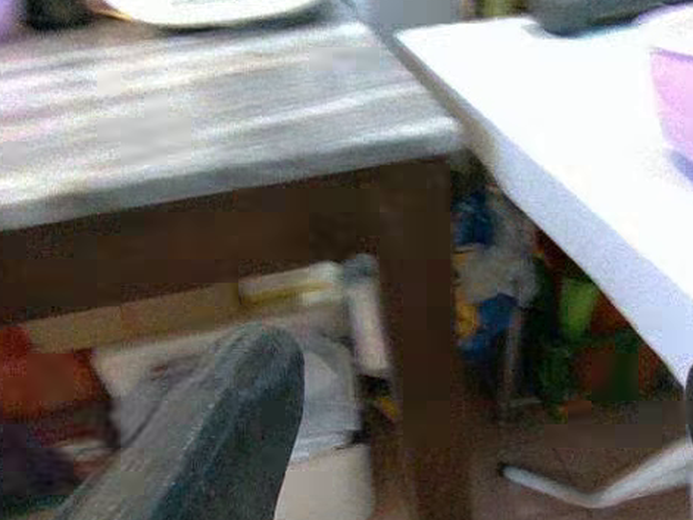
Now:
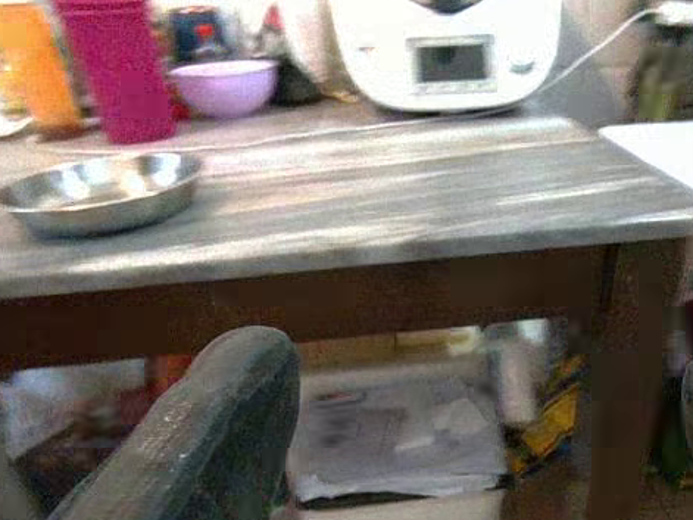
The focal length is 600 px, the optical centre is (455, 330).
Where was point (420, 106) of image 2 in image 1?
[190, 20]
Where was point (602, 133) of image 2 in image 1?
[399, 37]
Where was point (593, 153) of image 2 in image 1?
[360, 63]
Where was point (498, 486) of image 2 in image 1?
[350, 443]
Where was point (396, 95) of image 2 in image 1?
[160, 6]
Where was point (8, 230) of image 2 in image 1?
out of view
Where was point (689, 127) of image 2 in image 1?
[498, 24]
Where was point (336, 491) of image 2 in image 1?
hidden
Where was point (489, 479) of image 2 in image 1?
[336, 437]
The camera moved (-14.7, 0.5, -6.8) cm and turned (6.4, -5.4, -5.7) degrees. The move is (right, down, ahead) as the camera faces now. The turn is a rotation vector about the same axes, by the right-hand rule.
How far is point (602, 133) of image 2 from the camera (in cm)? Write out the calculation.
Match in image 1: (399, 37)
Lens distortion: small
With the camera's turn undone = (399, 37) rotated by (-6.4, 5.4, 5.7) degrees = (482, 115)
Shift in x = 482 - 602 = -120 px
Pixels from centre = 482 - 455 = 27 px
Depth = (focal length * move right - pixels from centre * move ahead) / shift = (600 * (-14.7) - 27 * (-6.8)) / (-120) = (-8820 - (-183.6)) / (-120) = -8636.4 / (-120) = 72.0 cm
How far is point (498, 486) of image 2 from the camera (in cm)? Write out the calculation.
Match in image 1: (350, 443)
Lens distortion: small
With the camera's turn undone = (350, 443) rotated by (-6.4, 5.4, 5.7) degrees = (391, 504)
Shift in x = 391 - 498 = -107 px
Pixels from centre = 391 - 455 = -64 px
Depth = (focal length * move right - pixels from centre * move ahead) / shift = (600 * (-14.7) - (-64) * (-6.8)) / (-107) = (-8820 - 435.2) / (-107) = -9255.2 / (-107) = 86.5 cm
